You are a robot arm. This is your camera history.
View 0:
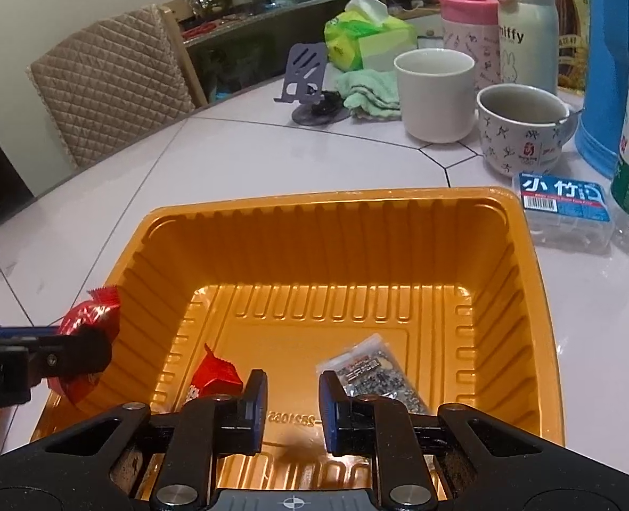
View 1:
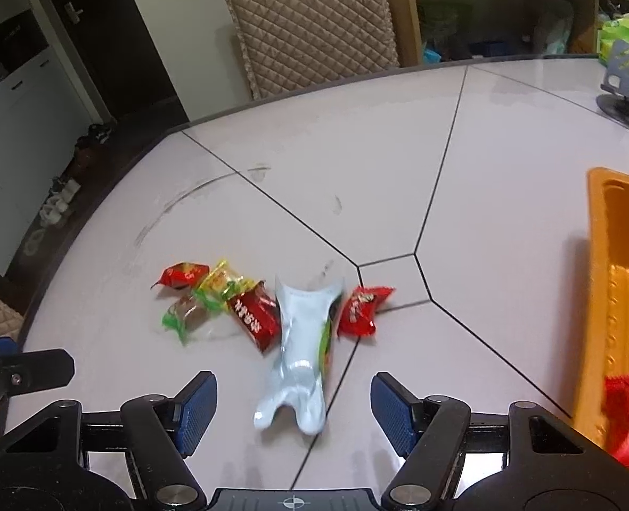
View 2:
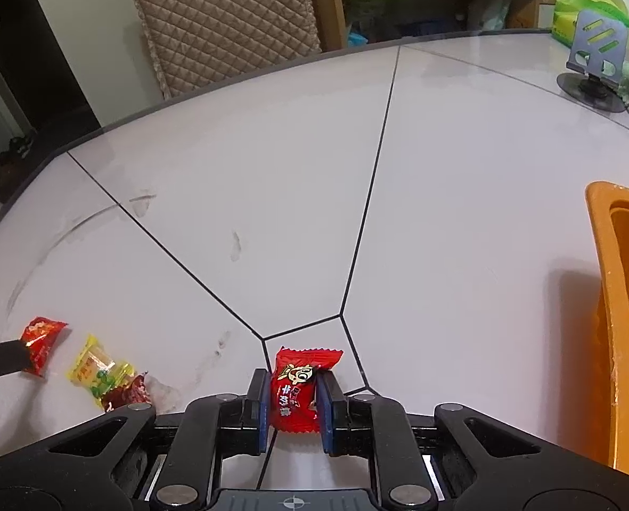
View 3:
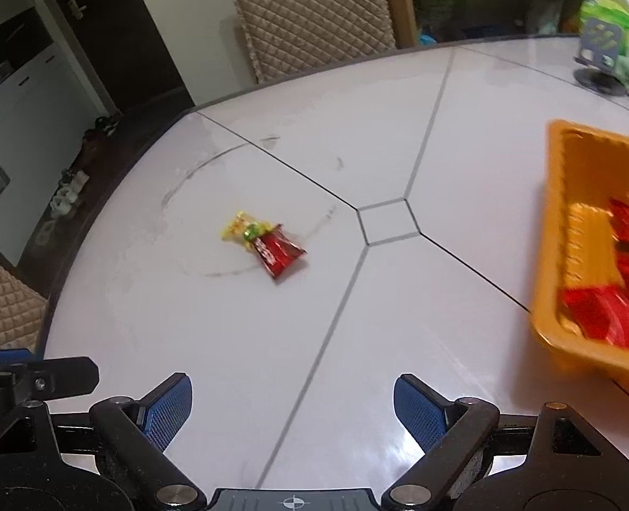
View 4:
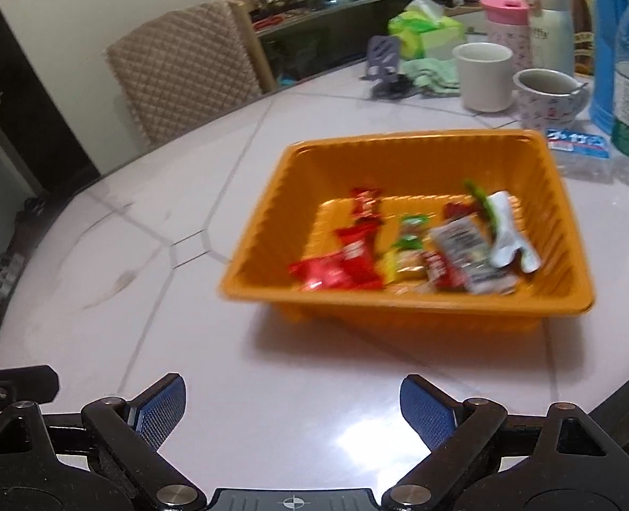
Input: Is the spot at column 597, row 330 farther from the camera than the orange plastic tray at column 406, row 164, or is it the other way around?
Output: the orange plastic tray at column 406, row 164
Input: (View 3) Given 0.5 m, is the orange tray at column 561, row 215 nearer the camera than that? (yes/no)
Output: yes
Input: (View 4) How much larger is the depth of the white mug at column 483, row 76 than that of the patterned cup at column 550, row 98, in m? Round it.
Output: approx. 0.08 m
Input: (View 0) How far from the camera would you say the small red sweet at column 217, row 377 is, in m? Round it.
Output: approx. 0.22 m
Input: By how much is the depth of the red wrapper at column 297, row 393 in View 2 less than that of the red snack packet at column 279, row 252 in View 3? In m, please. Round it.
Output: 0.19 m
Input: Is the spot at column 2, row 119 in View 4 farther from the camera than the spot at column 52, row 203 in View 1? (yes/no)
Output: yes
